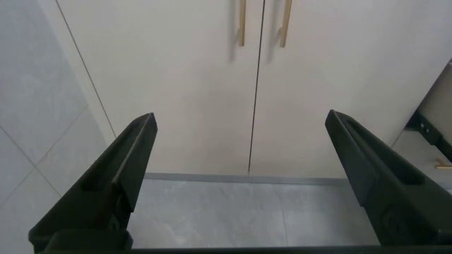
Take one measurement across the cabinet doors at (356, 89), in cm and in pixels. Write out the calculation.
Real size ~ 39.4 cm
Edge pixels: (258, 89), (429, 89)
Apparent size = 429 - 258 = 171 px
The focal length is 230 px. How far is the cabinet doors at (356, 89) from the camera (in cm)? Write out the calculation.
Depth = focal length * real size / apparent size = 230 * 39.4 / 171 = 53.0 cm
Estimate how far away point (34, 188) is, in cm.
45.6
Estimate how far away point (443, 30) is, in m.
0.433
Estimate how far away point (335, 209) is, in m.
0.799
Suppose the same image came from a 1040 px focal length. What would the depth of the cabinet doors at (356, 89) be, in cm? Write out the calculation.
Depth = focal length * real size / apparent size = 1040 * 39.4 / 171 = 239.6 cm
